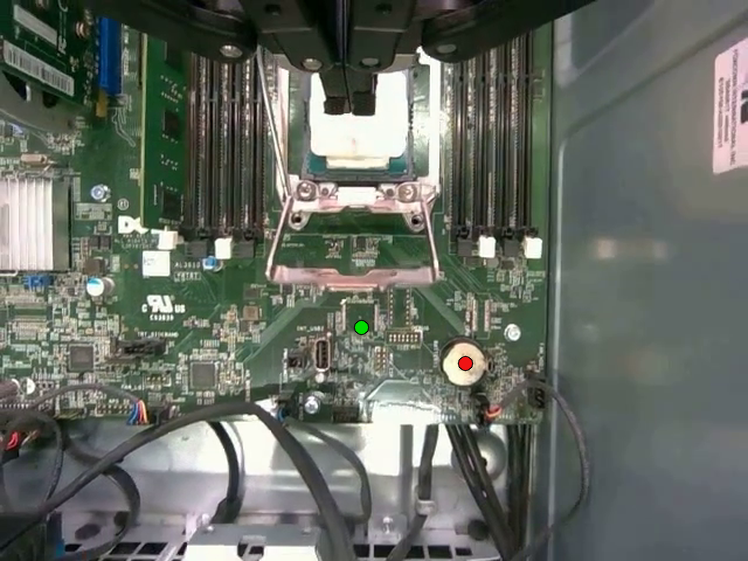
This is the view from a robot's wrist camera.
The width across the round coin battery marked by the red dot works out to 0.9 in.
